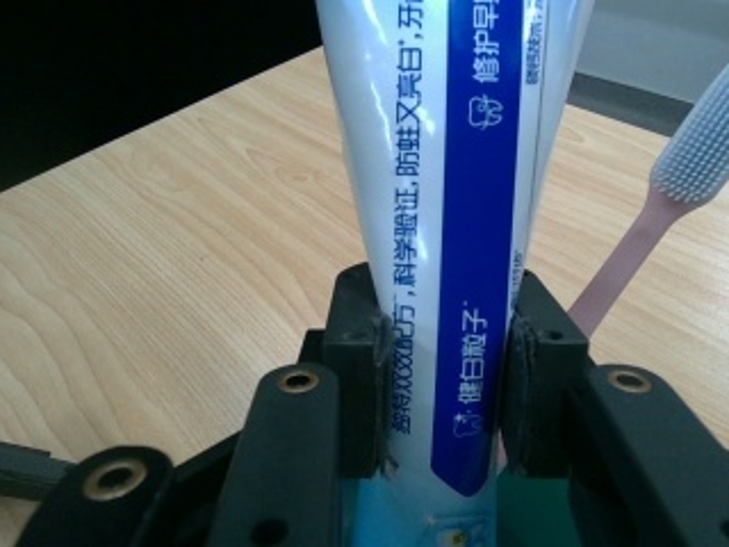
How much farther from the viewer is the spot at pixel column 299, row 247 than the toothpaste tube at pixel column 454, row 229?
22.6 cm

How much farther from the viewer is the spot at pixel column 121, row 404 than the spot at pixel column 424, row 174?
16.5 cm

How much farther from the viewer is the spot at pixel column 162, row 358 than the spot at pixel column 21, row 516?
4.7 cm

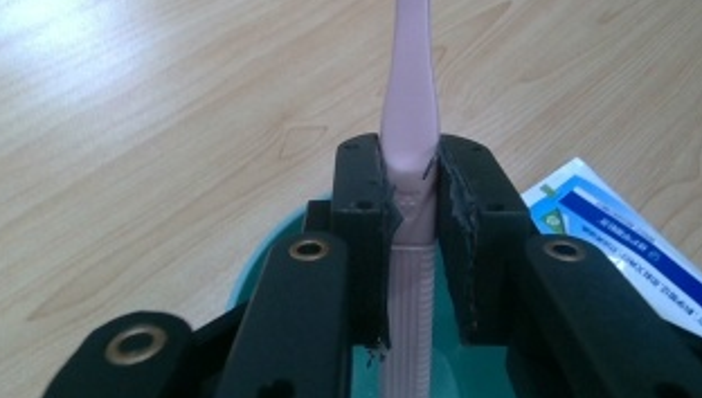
How much farther from the viewer is the spot at pixel column 70, row 82 than the spot at pixel column 334, row 327?
20.4 cm

How much farther from the viewer is the spot at pixel column 102, row 221 than the pink toothbrush at pixel column 410, row 106?
13.0 cm

How much farther from the viewer is the spot at pixel column 601, row 23 than the spot at pixel column 183, row 176?
8.0 cm

